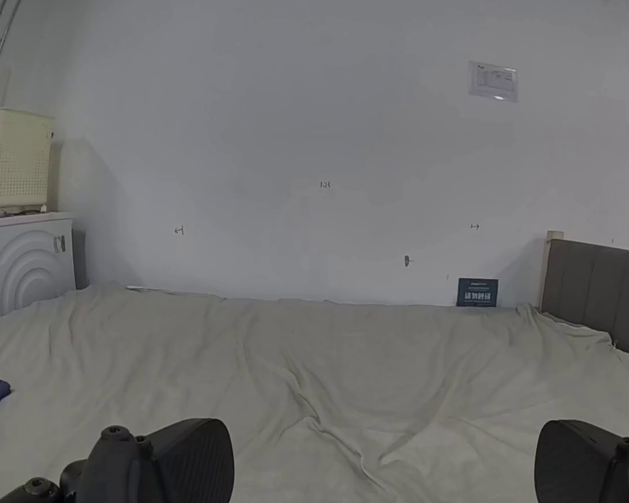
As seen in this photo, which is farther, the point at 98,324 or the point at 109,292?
the point at 109,292

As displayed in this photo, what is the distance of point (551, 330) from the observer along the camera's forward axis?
2.578 ft

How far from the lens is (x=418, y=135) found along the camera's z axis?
1202 millimetres

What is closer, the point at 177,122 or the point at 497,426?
the point at 497,426

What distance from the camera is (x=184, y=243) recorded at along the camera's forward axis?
55.16 inches

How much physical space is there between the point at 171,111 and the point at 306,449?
1.47 metres

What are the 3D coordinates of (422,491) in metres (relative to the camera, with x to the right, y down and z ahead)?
(0.125, 0.311, 0.331)

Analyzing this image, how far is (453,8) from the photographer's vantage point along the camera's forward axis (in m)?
1.11

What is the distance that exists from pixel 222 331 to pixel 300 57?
43.40 inches

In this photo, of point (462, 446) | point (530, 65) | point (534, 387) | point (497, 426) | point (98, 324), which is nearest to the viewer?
point (462, 446)

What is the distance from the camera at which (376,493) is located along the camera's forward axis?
0.34 metres

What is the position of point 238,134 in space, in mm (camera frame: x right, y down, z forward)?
(-331, -487, 1316)

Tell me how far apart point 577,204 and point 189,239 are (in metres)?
1.73

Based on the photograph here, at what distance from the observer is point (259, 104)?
1289 millimetres

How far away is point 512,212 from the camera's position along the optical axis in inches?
45.97

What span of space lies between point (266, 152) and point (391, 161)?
50.7cm

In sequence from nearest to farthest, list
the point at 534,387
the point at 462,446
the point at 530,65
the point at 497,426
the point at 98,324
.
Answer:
the point at 462,446
the point at 497,426
the point at 534,387
the point at 98,324
the point at 530,65

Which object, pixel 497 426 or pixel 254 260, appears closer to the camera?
pixel 497 426

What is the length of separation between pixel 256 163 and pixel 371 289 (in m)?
0.69

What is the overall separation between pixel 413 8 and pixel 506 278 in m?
1.26

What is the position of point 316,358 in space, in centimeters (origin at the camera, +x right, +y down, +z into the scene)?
(-0.1, 24.9, 73.8)

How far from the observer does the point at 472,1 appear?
1.09m

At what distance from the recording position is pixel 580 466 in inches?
2.10
